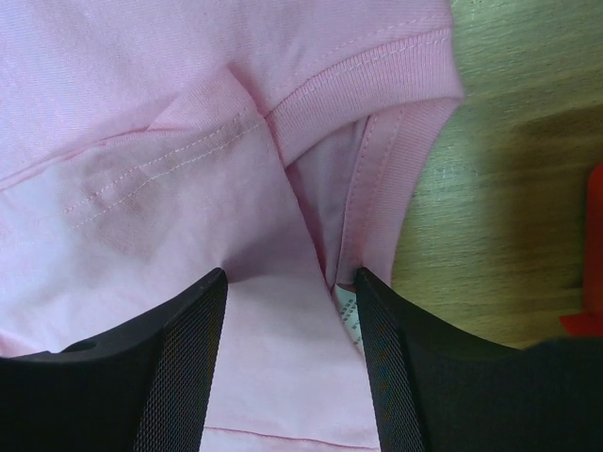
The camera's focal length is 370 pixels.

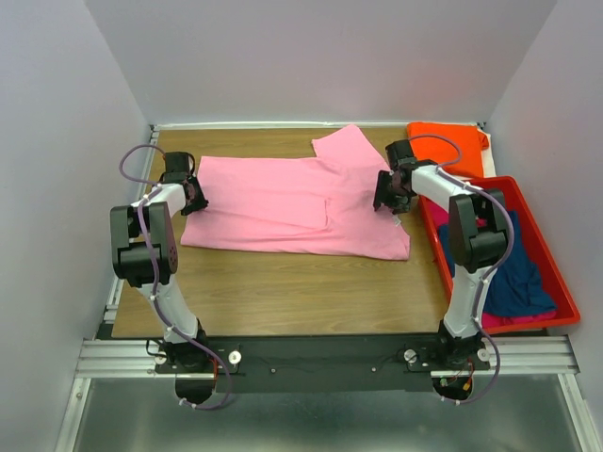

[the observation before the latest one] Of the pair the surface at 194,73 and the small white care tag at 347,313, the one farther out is the small white care tag at 347,313.
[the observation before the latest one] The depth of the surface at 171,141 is 13.0 cm.
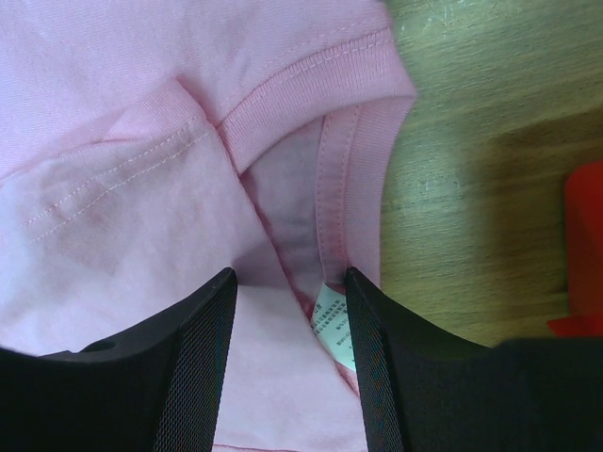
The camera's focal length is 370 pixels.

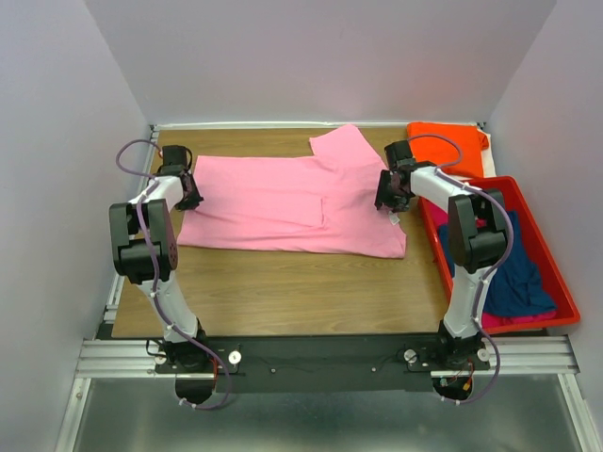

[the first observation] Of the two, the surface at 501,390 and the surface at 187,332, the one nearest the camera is the surface at 501,390.
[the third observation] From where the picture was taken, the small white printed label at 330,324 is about 16.0 cm away.
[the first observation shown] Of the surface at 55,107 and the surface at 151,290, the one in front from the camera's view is the surface at 55,107.
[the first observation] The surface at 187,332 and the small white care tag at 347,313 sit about 7.7 cm from each other.
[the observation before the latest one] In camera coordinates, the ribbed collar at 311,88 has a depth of 11.8 cm.
